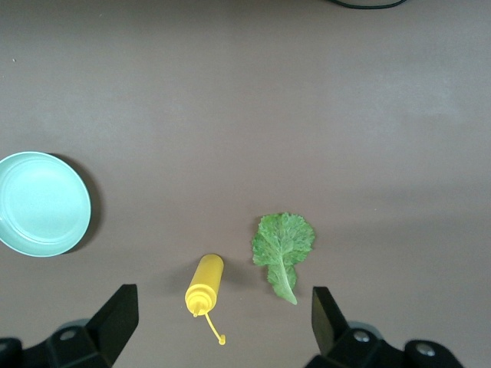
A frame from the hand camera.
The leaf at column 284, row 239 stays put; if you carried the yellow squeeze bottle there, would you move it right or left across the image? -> Right.
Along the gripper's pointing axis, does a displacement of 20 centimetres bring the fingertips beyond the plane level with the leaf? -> No.
